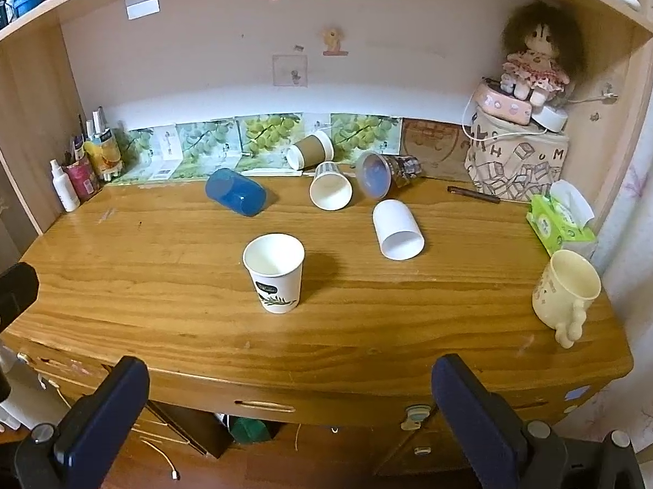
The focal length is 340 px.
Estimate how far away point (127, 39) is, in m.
0.577
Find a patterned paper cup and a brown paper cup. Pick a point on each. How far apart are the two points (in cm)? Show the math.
Patterned paper cup: at (331, 185), depth ≈ 57.7 cm
Brown paper cup: at (310, 150), depth ≈ 66.8 cm
Offset across the image ≈ 10.1 cm
Depth offset = 66.8 − 57.7 = 9.1 cm
Distance = √(offset across the image² + depth offset²) = √(10.1² + 9.1²) = 13.6 cm
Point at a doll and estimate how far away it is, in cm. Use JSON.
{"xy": [536, 69], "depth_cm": 42.3}
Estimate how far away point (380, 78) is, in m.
0.603
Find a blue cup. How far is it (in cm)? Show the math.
Location: (236, 192)
Edges: (228, 208), (245, 176)
Span in the image = √((245 − 228)² + (208 − 176)²) = 36 px
Actual span ≈ 6.5 cm
Distance = focal length × actual span / span in the image = 340 × 6.5 / 36 = 61.4 cm
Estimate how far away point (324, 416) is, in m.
0.432
